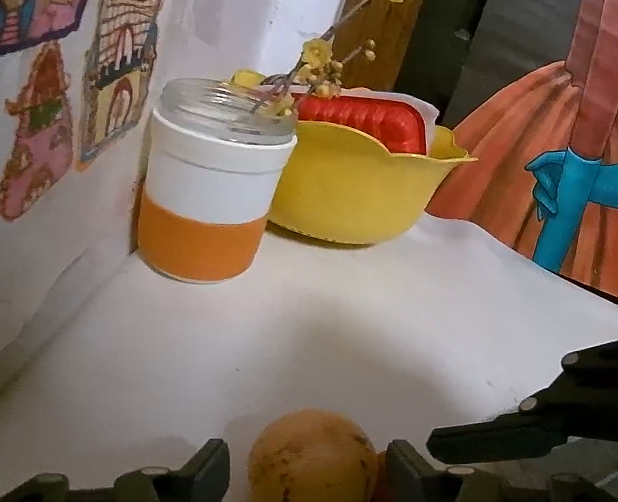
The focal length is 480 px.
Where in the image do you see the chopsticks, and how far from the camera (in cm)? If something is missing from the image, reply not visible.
not visible
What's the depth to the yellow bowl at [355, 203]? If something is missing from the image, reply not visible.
33.5 centimeters or so.
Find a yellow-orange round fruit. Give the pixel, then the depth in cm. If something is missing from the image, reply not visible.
[313, 470], 14.3 centimeters
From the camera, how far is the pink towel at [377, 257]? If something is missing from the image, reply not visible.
not visible
